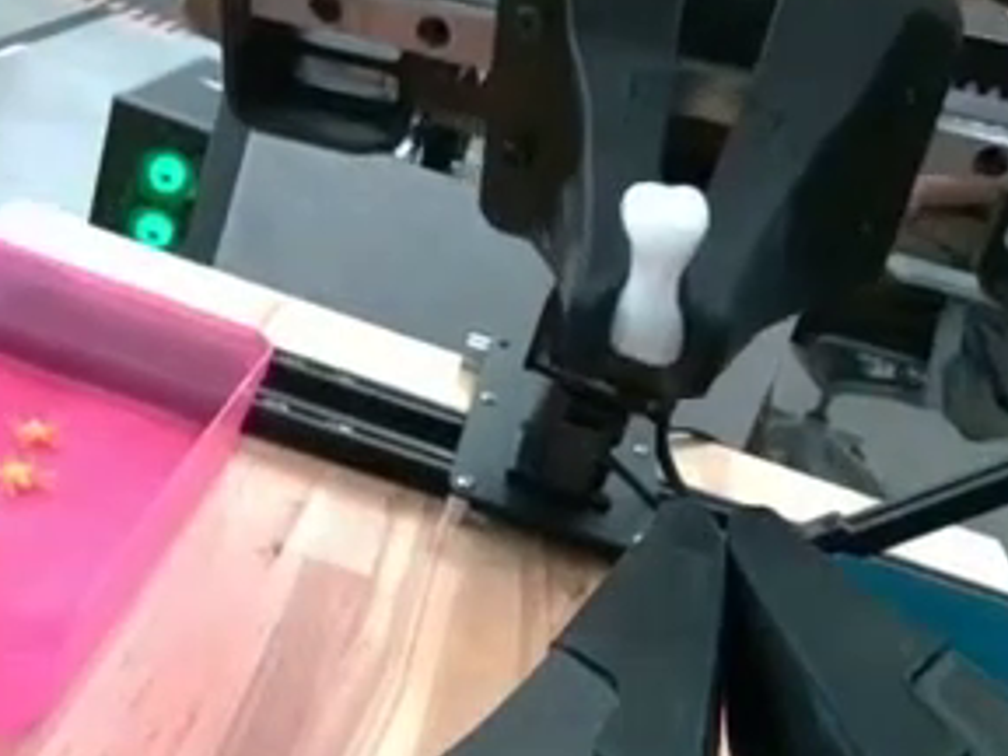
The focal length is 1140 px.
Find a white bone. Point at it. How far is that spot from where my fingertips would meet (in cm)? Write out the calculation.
Where the fingertips would meet: pixel (731, 564), depth ≈ 11.0 cm
White bone: pixel (656, 278), depth ≈ 14.2 cm
Ahead = object depth − fingertip depth = 14.2 − 11.0 = 3.2 cm
Right of the fingertips ≈ -0.6 cm
Down from the fingertips ≈ -3.0 cm
Total distance = √(ahead² + right² + down²) = √(3.2² + (-0.6)² + (-3.0)²) = 4.4 cm
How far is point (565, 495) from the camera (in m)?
0.67
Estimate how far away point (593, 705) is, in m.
0.07
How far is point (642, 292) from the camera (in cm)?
14.2
